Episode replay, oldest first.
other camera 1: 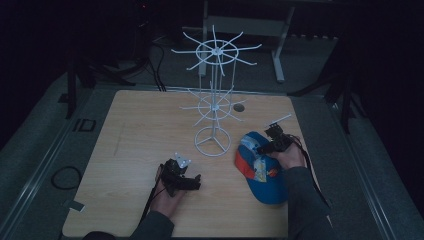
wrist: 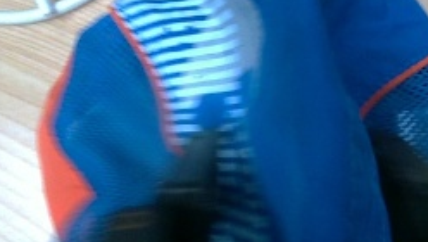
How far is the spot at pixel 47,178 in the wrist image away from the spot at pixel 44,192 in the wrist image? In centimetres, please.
Roughly 1.7 cm in a straight line.
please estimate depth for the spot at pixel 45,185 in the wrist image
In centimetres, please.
15.9 cm.
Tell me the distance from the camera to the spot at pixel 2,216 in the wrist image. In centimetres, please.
I'd say 17.3 cm.
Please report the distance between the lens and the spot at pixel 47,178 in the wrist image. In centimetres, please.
Maybe 15.6 cm.
